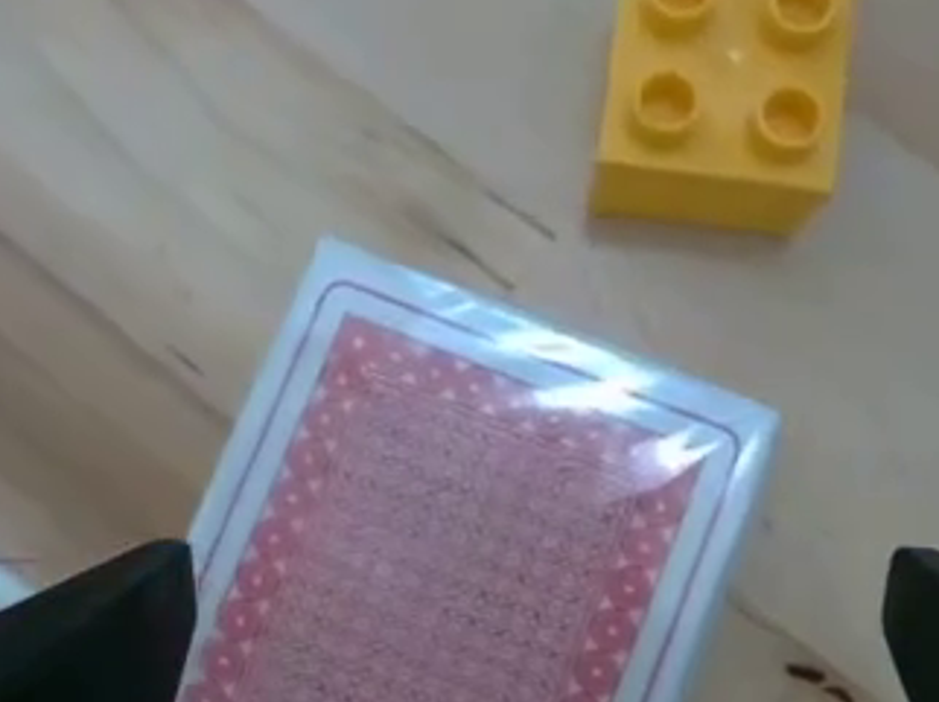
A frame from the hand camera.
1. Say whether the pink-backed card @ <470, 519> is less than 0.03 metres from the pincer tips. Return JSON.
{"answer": true}
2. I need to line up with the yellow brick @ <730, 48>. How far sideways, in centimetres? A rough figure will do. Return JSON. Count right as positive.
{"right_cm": 3}
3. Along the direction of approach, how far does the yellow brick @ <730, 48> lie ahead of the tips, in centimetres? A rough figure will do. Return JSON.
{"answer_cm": 4}
